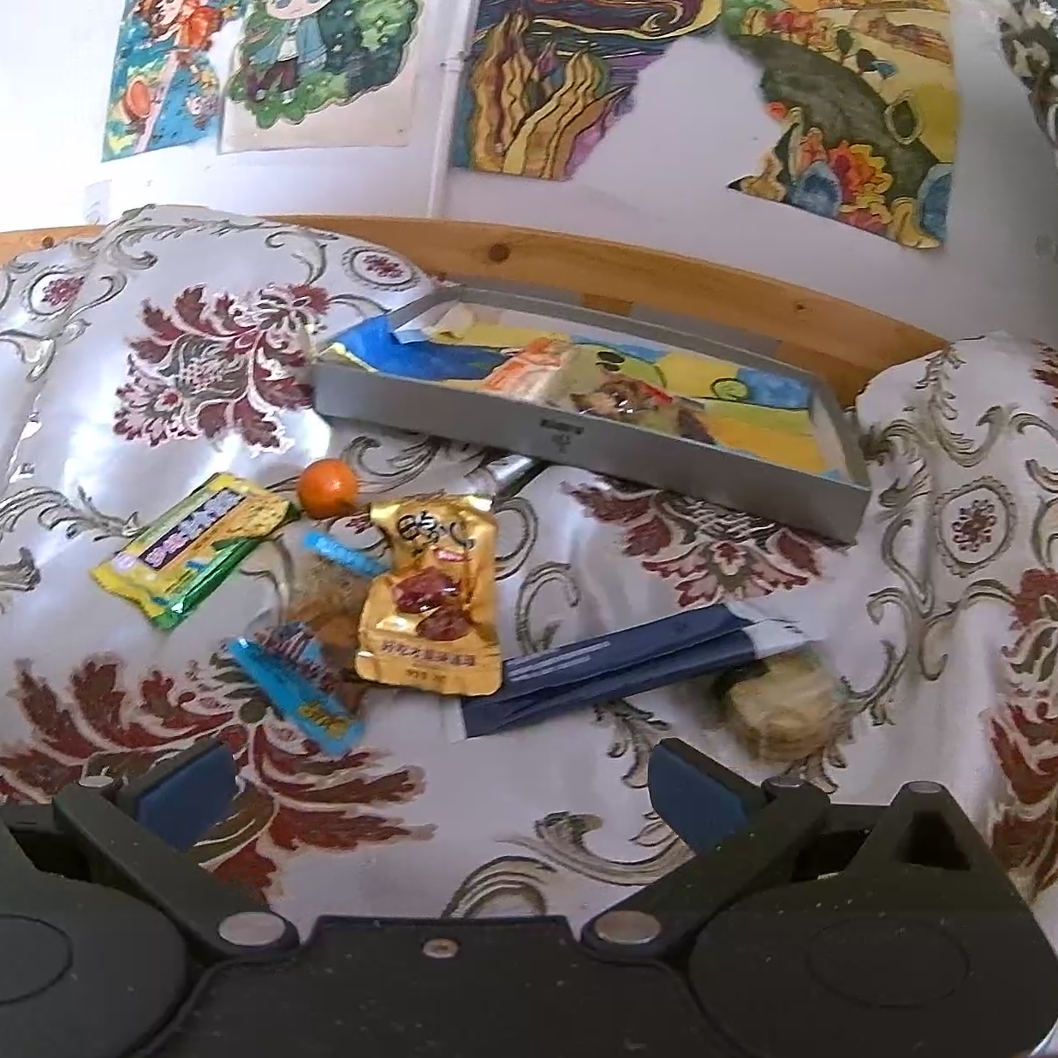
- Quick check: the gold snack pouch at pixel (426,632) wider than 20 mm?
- Yes.
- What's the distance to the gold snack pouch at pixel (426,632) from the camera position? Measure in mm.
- Depth: 276 mm.
